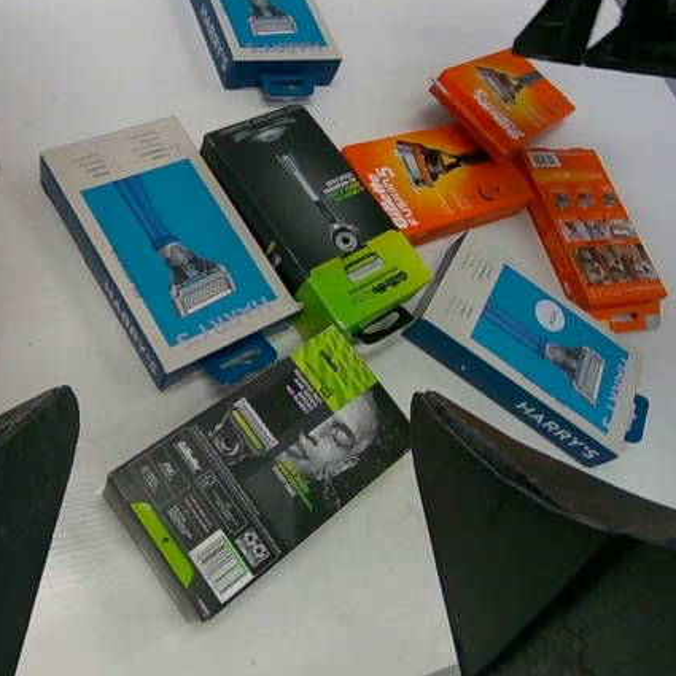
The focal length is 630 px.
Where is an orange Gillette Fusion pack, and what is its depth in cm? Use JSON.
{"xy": [594, 245], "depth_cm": 58.9}
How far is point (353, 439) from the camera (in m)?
0.398
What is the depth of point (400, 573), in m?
0.428
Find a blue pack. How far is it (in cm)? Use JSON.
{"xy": [261, 23], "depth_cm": 57.1}
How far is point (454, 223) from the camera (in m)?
0.552
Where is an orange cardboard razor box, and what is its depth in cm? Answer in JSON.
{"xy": [431, 178], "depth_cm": 56.2}
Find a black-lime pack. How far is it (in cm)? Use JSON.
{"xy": [233, 489], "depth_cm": 36.3}
